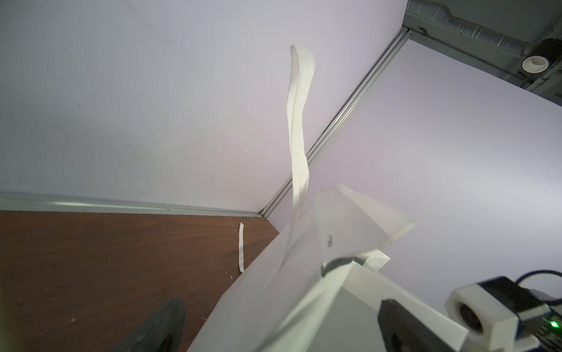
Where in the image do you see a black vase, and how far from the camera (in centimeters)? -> Black vase not visible.
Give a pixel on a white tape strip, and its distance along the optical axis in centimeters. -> (241, 247), 53.1 cm
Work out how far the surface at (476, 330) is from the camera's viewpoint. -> 14.5 cm.
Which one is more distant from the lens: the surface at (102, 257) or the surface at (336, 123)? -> The surface at (336, 123).
